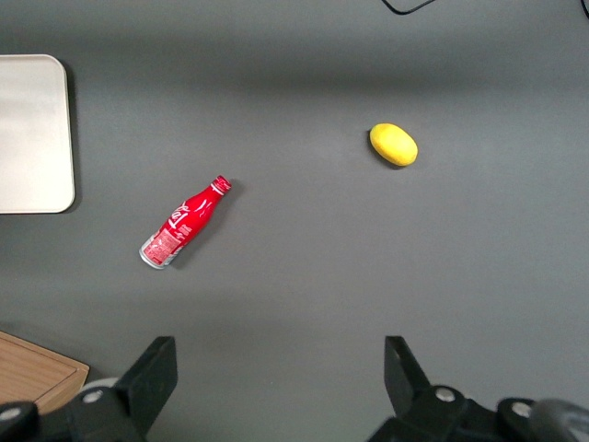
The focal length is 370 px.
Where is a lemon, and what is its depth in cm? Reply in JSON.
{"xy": [393, 145], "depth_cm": 53.8}
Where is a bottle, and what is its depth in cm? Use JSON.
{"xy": [184, 224], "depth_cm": 54.8}
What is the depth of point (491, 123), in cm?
57.8
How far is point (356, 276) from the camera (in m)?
0.605
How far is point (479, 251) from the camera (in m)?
0.601
